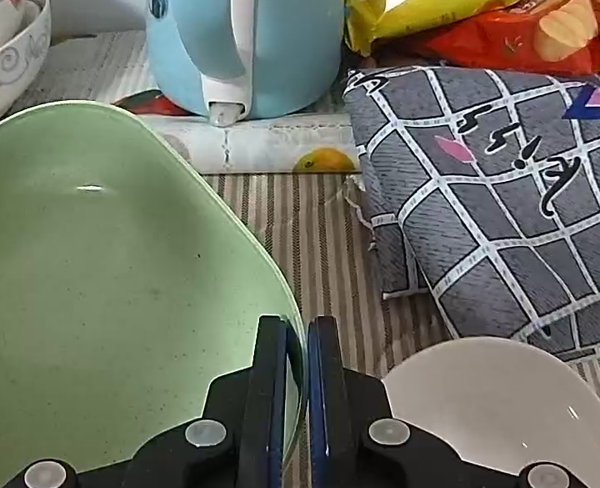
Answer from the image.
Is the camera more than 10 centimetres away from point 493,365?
yes

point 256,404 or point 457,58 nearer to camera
point 256,404

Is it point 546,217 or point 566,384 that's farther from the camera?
point 546,217

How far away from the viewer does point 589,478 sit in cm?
17.8 centimetres

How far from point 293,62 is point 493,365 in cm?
22.2 centimetres

